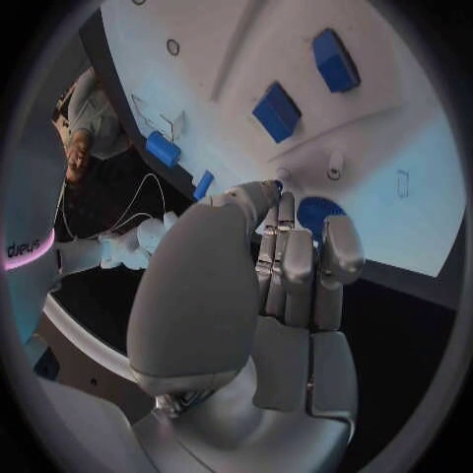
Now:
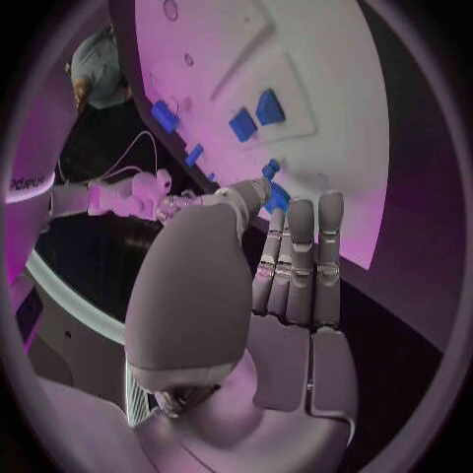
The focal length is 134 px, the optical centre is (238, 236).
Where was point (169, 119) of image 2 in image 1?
[168, 150]
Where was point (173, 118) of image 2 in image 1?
[172, 147]
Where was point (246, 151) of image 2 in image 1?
[276, 161]
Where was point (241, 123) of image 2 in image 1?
[278, 106]
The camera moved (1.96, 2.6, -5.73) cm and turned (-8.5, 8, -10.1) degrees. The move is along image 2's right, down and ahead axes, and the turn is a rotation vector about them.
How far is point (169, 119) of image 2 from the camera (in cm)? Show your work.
Match in image 1: (168, 150)
Lens distortion: too large to triangulate
Depth by eye ≈ 21.2 cm
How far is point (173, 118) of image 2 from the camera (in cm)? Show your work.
Match in image 1: (172, 147)
Lens distortion: too large to triangulate
Depth by eye ≈ 21.5 cm
